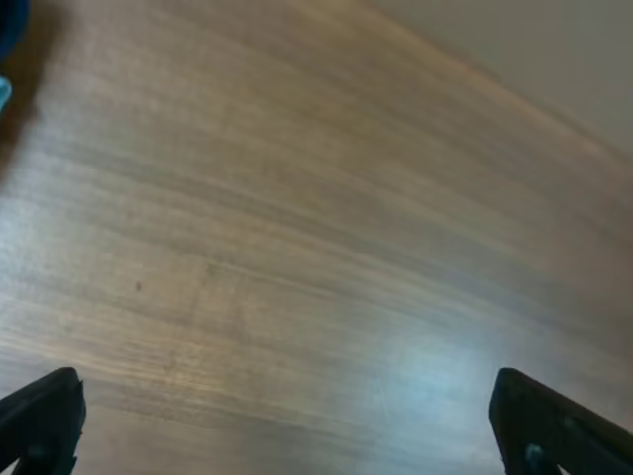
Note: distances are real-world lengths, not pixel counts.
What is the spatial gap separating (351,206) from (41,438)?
32.4 centimetres

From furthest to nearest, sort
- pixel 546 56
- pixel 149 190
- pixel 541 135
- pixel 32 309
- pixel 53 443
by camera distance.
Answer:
1. pixel 541 135
2. pixel 546 56
3. pixel 149 190
4. pixel 32 309
5. pixel 53 443

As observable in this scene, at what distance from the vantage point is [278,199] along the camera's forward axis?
357 mm

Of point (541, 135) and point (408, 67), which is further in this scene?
point (541, 135)

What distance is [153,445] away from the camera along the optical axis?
298 mm

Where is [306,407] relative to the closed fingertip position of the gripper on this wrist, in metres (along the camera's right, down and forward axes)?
(-0.002, 0.104, 0.252)

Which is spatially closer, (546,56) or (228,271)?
(228,271)

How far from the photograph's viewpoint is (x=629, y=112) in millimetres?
469

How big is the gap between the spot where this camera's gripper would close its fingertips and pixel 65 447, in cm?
4.8

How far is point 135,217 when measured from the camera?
31.0cm

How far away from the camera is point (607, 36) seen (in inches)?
15.09

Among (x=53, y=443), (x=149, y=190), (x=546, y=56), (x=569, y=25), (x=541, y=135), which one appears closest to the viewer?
(x=53, y=443)

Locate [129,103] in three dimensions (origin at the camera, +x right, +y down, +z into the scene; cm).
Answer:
(-14.3, -10.2, 31.7)

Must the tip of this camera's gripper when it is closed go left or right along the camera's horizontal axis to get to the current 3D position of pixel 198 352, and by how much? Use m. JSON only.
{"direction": "left", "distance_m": 0.083}

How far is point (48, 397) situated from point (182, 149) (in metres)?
0.28

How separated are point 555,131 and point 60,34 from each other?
500 mm

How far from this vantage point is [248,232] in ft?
1.13

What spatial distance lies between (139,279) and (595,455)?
295 mm

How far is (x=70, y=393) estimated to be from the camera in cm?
8.8

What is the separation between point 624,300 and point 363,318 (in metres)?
0.34

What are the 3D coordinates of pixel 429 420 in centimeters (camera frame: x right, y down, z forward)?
(10.1, 16.5, 39.1)

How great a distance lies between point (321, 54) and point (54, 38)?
21.5 centimetres

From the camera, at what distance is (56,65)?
0.30 meters

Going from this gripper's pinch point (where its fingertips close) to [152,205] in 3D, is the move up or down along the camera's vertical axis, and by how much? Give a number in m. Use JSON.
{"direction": "up", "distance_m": 0.058}

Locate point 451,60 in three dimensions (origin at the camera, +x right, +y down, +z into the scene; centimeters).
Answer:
(13.8, -18.3, 44.8)

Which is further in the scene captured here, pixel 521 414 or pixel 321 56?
pixel 321 56

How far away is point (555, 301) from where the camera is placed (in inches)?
18.47
